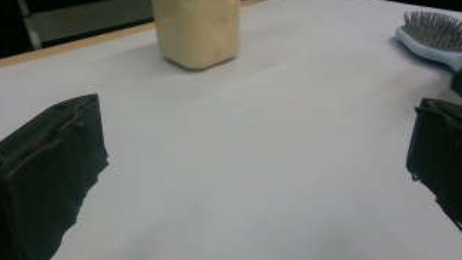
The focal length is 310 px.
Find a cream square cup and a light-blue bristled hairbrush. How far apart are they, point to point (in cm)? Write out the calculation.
Cream square cup: at (197, 12), depth: about 32.6 cm
Light-blue bristled hairbrush: at (457, 49), depth: about 37.1 cm
Difference in the image plane: about 31.1 cm
Depth difference = 37.1 - 32.6 = 4.5 cm
Total distance = sqrt(difference in the image plane^2 + depth difference^2) = sqrt(31.1^2 + 4.5^2) = 31.4 cm
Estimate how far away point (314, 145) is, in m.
0.24
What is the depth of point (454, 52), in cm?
36.1
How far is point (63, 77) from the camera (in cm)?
35.7
